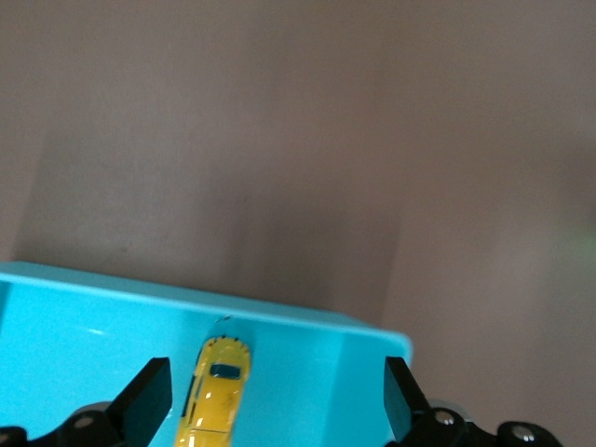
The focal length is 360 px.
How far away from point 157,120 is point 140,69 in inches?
1.68

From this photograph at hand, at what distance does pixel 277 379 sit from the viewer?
0.33 metres

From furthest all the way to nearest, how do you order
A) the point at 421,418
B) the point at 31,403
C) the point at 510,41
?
the point at 510,41, the point at 31,403, the point at 421,418

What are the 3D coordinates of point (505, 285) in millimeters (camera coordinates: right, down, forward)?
(228, 65, 399)

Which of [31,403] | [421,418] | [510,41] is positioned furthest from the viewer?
[510,41]

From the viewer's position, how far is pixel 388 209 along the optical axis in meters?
0.36

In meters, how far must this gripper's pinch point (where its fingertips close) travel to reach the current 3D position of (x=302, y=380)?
0.19

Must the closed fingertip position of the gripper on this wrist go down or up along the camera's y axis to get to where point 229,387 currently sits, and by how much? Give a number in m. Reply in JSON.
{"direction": "down", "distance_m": 0.062}

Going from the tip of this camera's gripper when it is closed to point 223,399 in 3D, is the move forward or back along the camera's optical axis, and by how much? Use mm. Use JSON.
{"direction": "forward", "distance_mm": 110}

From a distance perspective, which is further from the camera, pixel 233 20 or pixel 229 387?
pixel 233 20

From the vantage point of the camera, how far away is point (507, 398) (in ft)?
1.33

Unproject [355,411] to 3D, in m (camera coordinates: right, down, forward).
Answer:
(0.048, 0.162, 0.317)

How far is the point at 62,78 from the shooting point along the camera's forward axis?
0.906 feet

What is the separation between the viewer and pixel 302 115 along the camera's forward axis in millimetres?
333

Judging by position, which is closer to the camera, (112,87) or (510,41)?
(112,87)

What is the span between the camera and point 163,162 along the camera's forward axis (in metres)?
0.30

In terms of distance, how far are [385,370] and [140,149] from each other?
0.835ft

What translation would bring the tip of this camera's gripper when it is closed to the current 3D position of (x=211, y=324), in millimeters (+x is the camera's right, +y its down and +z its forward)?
(-66, 21, 146)

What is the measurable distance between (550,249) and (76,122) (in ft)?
1.63

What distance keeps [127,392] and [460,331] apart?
1.163 ft

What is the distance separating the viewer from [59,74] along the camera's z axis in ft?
0.90

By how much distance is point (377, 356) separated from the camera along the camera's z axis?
1.003 ft

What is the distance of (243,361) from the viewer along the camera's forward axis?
294mm

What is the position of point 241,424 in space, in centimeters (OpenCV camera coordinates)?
(-5.3, 17.5, 31.8)

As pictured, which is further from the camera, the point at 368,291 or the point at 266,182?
the point at 368,291

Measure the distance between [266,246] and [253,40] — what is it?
7.20 inches

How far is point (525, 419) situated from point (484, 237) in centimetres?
21.9
